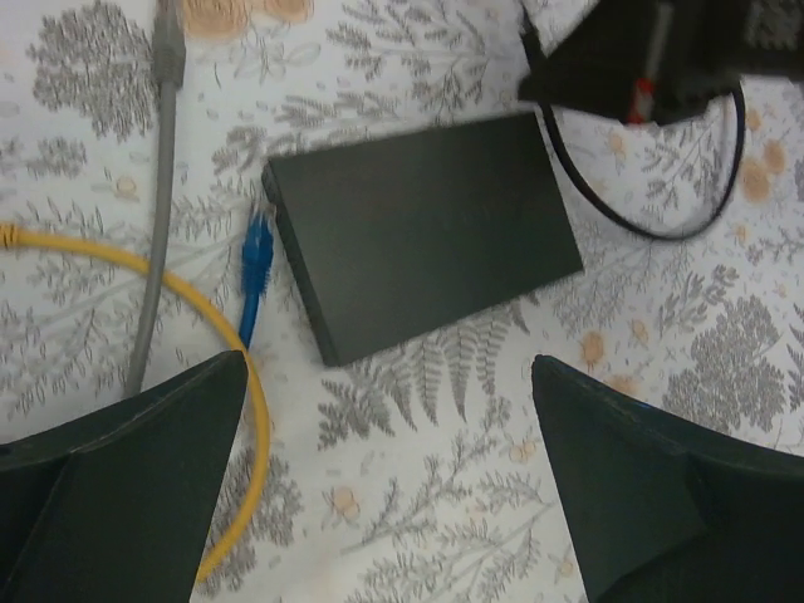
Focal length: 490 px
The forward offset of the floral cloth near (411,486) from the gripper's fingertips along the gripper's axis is 0.4 inches.
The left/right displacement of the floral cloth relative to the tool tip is 0.4 inches to the right.
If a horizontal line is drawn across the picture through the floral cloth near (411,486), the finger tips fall above it.
